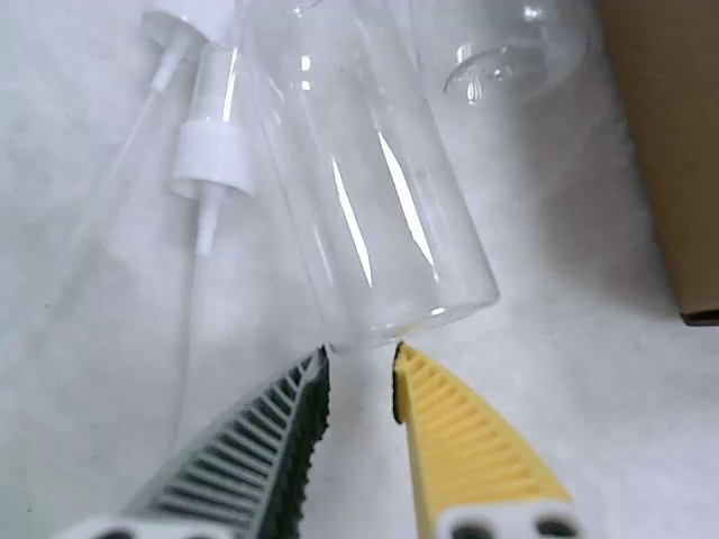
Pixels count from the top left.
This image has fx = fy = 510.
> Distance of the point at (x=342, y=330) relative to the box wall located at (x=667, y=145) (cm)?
roughly 11.3 cm
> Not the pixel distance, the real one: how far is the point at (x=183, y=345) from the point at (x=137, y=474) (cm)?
roughly 3.8 cm
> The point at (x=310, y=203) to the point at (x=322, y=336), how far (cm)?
roughly 4.1 cm
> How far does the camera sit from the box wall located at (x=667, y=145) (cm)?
roughly 15.4 cm
